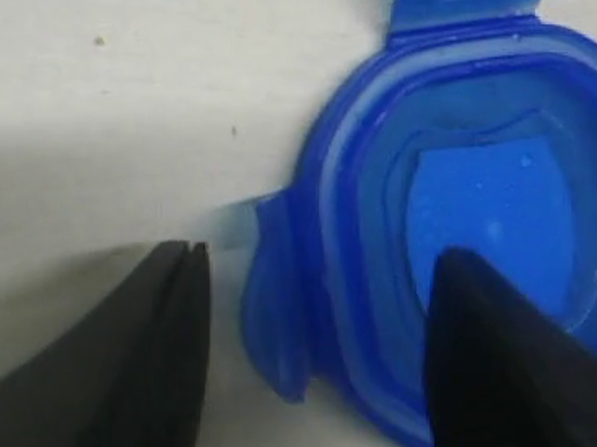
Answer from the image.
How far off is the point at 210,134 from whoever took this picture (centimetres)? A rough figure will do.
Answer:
Approx. 14 centimetres
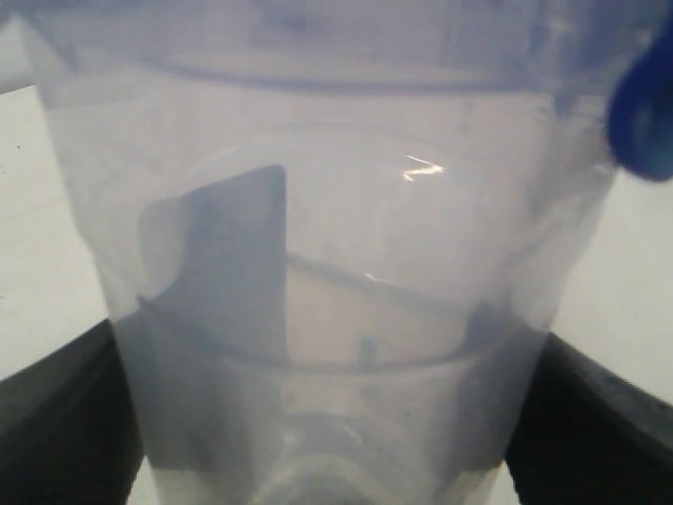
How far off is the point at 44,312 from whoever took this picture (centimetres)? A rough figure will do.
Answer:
Approx. 23 centimetres
